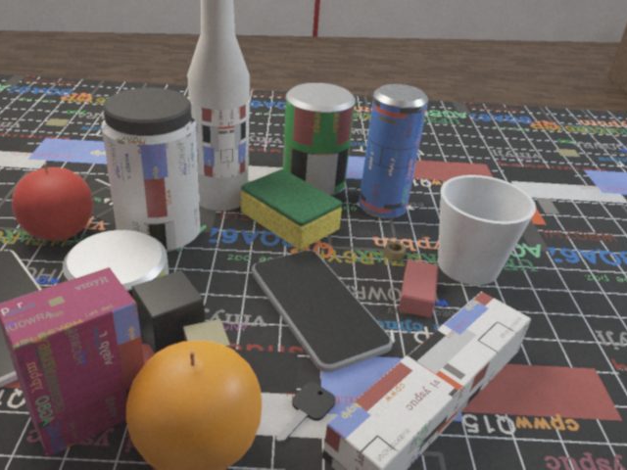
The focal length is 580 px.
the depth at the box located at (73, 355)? approx. 33.7 cm
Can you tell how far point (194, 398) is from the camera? approx. 32.5 cm
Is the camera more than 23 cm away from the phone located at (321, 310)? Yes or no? yes
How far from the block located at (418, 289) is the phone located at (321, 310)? approx. 8.7 cm
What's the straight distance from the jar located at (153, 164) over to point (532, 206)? approx. 33.3 cm
